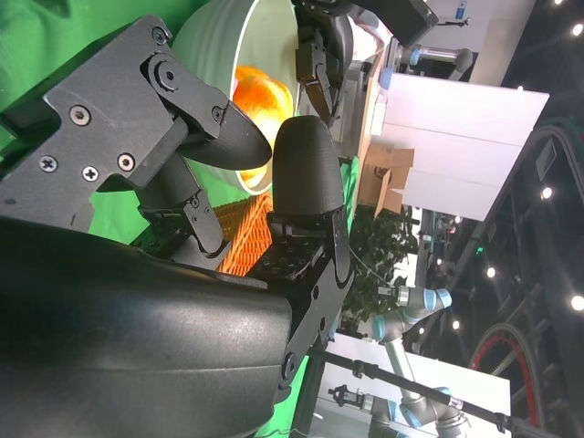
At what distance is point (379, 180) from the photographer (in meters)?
2.321

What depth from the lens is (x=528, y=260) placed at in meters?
4.019

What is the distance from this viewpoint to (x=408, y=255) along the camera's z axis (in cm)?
436.2

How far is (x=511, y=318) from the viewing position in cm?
414.8

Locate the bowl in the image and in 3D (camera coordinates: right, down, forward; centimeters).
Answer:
(228, 28), at (-5.1, -14.3, 26.6)

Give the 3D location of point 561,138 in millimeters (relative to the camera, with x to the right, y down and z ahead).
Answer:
(2866, -863, 3795)

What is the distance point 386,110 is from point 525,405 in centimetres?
346.0

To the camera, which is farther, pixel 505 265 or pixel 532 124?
pixel 505 265

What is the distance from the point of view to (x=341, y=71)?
1.464 ft

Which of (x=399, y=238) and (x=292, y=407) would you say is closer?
(x=292, y=407)

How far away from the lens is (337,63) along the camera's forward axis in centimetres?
43.6

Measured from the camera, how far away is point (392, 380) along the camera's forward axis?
836 millimetres

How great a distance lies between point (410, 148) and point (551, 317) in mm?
2488

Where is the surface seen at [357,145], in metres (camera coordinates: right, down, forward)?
(0.378, -0.451, 2.212)

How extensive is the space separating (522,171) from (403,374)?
13.221ft

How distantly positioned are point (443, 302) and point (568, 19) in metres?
4.511

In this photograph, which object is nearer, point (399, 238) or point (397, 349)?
point (397, 349)

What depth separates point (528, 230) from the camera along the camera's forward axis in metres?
4.133
